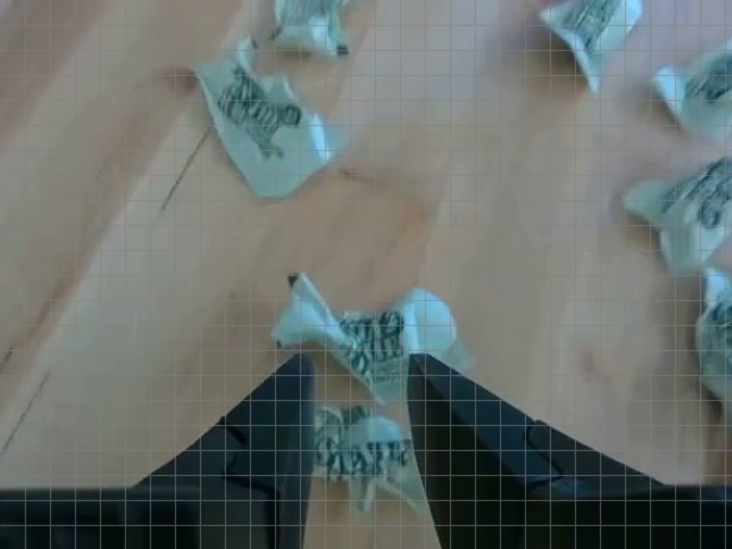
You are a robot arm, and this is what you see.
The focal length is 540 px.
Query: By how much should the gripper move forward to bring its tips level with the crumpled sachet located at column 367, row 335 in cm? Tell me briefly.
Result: About 3.3 cm.
